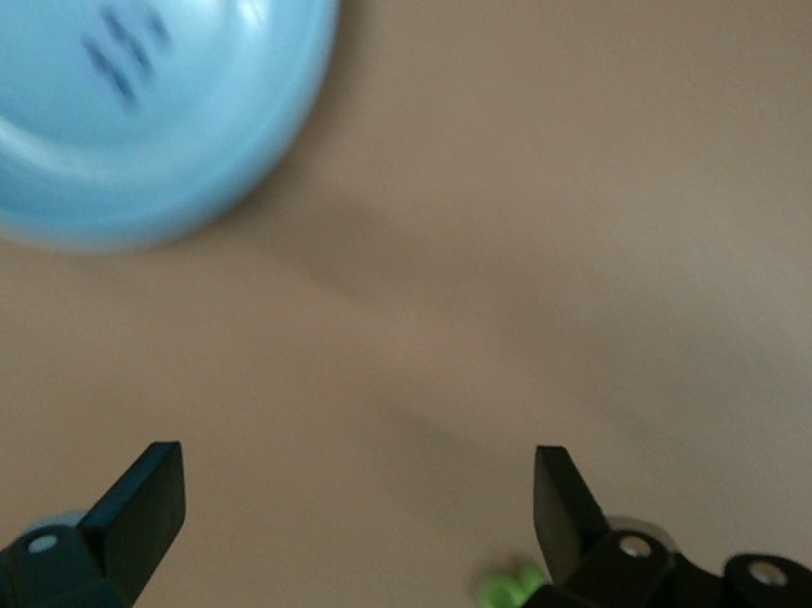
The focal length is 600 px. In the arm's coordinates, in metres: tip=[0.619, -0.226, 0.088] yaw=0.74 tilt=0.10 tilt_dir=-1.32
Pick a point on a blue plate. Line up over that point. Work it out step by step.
Blue plate: at (82, 45)
Where the gripper would land: (381, 361)
Gap right in the picture: about -0.112 m
Gap up in the picture: about 0.131 m
Picture right, in the arm's axes = (cos(yaw), sin(yaw)) = (cos(0.74), sin(0.74)) = (0.738, 0.674)
Picture up, in the arm's axes = (-sin(yaw), cos(yaw)) = (-0.674, 0.738)
Move = gap right * picture right + gap up * picture up = -0.112 * (0.738, 0.674) + 0.131 * (-0.674, 0.738) = (-0.171, 0.021) m
Goal = tip + move = (0.619, -0.226) + (-0.171, 0.021) = (0.448, -0.205) m
Distance to move = sqrt((-0.171)^2 + 0.021^2) = 0.172 m
Already lined up (within 0.02 m)? 0.172 >= 0.02, so no
